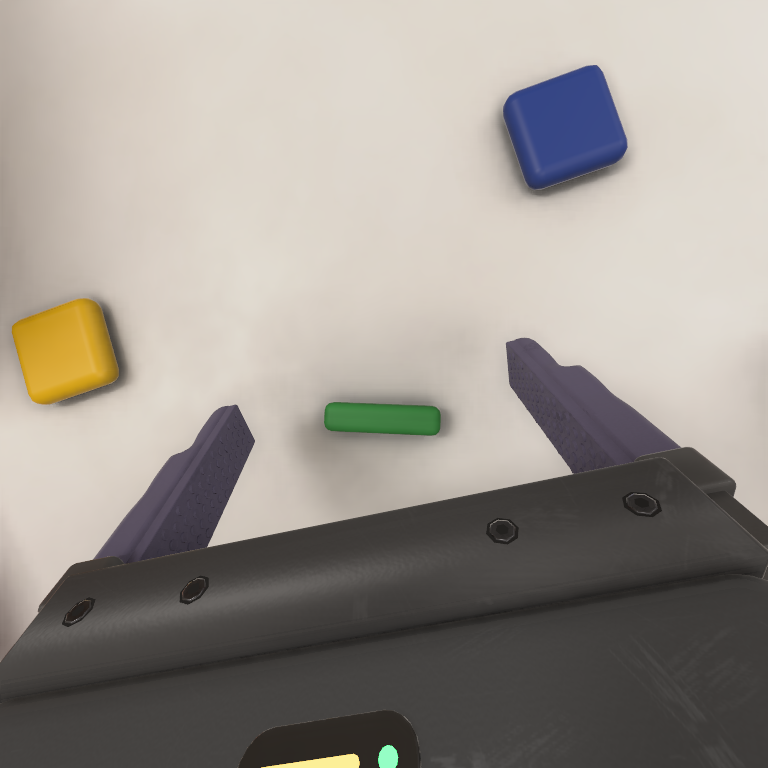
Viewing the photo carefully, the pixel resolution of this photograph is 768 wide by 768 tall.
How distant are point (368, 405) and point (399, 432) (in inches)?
0.76

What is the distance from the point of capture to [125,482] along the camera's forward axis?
7.83 inches

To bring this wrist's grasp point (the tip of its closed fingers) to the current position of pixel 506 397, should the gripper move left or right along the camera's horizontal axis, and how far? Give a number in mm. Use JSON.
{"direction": "right", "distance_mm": 65}

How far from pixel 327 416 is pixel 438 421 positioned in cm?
5.2

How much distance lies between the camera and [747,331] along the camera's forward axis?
0.17m

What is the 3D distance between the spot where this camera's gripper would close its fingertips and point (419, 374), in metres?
0.04

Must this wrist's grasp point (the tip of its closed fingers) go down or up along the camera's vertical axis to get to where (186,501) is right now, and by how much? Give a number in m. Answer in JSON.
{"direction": "down", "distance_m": 0.030}

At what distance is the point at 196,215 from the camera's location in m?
0.20

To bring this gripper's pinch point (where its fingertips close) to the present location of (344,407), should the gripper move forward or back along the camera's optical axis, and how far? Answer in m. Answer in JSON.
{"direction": "forward", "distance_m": 0.022}

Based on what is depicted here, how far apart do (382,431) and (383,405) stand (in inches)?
0.48

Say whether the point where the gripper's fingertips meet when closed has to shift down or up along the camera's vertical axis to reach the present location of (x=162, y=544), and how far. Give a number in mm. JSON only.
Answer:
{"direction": "down", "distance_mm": 37}

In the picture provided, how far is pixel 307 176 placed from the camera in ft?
0.64

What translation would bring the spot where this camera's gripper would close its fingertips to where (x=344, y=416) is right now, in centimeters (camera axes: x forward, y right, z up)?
(2.2, -1.4, -1.1)

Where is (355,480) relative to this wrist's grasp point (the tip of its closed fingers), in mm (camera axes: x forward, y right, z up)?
(36, -10, -45)

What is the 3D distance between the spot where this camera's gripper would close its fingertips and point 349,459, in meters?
0.05

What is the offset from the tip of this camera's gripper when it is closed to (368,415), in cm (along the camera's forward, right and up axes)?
(2.1, -0.3, -1.1)

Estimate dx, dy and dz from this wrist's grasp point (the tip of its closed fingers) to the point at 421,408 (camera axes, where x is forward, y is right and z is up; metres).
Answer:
(0.020, 0.022, -0.007)

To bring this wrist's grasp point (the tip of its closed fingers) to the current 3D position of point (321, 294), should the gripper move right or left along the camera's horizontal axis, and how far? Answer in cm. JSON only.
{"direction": "left", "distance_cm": 2.8}

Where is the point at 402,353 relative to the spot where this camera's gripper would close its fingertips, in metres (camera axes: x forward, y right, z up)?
(0.035, 0.014, 0.020)

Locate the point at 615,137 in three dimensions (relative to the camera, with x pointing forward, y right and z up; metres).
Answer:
(0.168, 0.105, 0.112)
